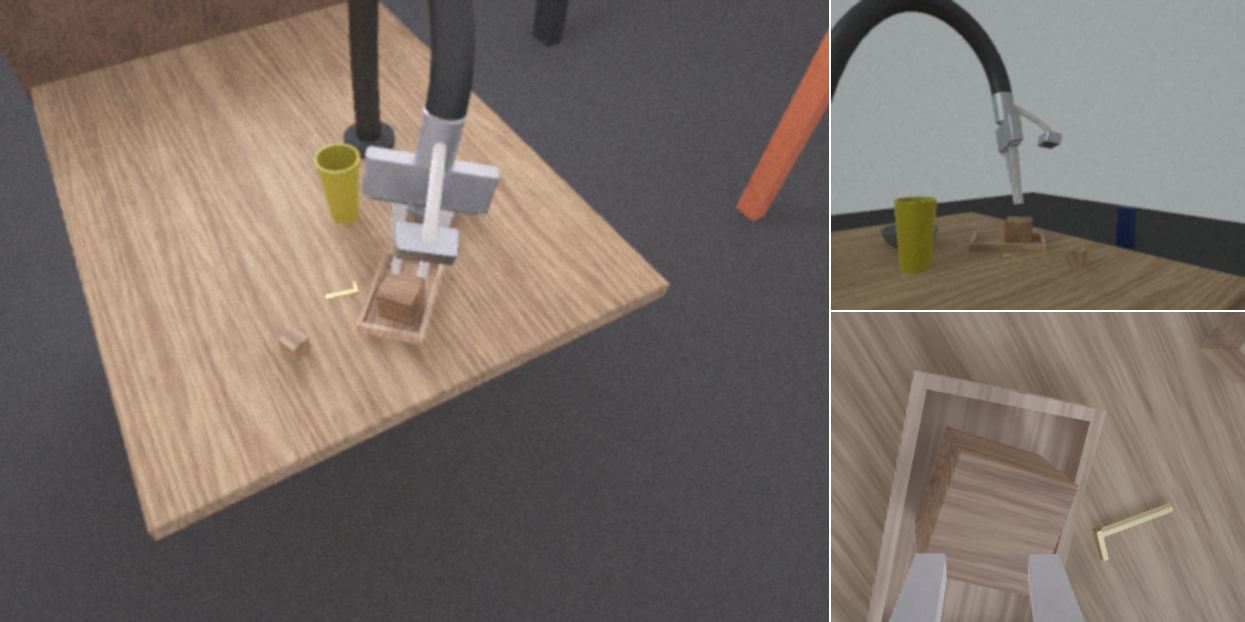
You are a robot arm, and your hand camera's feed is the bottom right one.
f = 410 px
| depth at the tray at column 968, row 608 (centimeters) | 22.7 |
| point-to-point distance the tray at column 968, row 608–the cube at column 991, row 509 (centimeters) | 9.1 |
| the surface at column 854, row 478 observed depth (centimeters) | 19.1 |
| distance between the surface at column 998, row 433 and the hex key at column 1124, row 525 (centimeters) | 8.9 |
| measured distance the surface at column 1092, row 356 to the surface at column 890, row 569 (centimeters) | 14.4 |
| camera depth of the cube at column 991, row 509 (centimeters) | 16.0 |
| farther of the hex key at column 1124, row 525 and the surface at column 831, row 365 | hex key at column 1124, row 525 |
